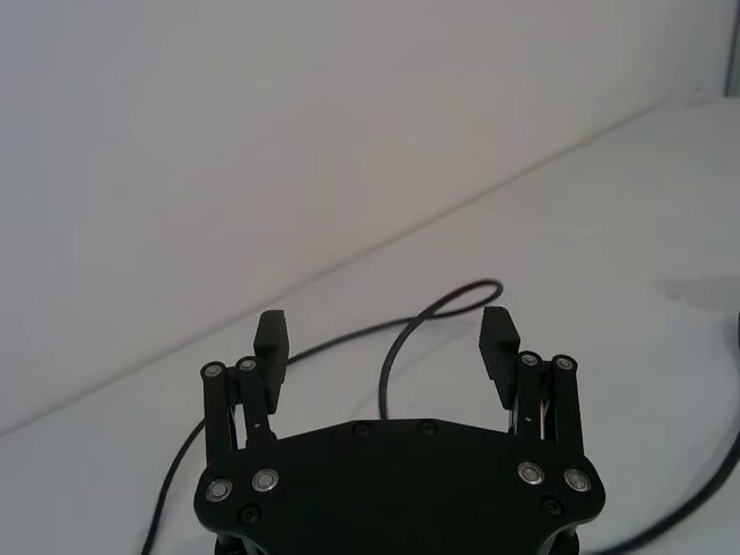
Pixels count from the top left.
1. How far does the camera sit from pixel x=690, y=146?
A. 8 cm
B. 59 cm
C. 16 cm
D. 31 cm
B. 59 cm
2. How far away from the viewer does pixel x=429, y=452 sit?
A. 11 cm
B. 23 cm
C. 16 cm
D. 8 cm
A. 11 cm
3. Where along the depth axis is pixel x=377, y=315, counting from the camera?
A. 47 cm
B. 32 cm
A. 47 cm
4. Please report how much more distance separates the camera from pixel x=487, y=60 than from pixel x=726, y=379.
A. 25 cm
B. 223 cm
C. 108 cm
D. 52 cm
A. 25 cm
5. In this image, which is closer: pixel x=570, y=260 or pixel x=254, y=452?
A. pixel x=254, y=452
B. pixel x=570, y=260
A. pixel x=254, y=452
